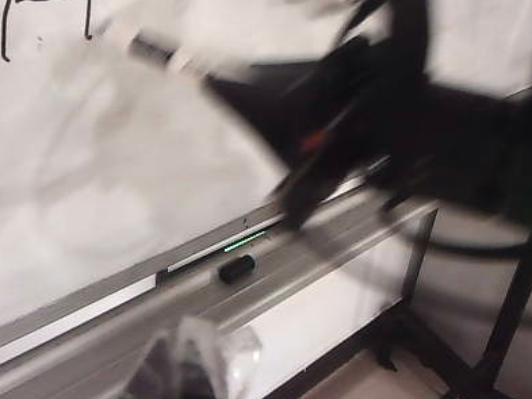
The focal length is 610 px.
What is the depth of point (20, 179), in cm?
38.3
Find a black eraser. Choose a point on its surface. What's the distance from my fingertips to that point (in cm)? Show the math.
Where the fingertips would meet: at (170, 358), depth: about 9.5 cm
Black eraser: at (241, 265), depth: about 55.4 cm
Forward = object depth - fingertip depth = 55.4 - 9.5 = 45.9 cm
Right of the fingertips: about 1.9 cm
Down from the fingertips: about 10.0 cm
Straight-line distance = sqrt(forward^2 + right^2 + down^2) = sqrt(45.9^2 + 1.9^2 + 10.0^2) = 47.0 cm
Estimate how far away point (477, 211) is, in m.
0.26
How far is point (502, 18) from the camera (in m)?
0.76
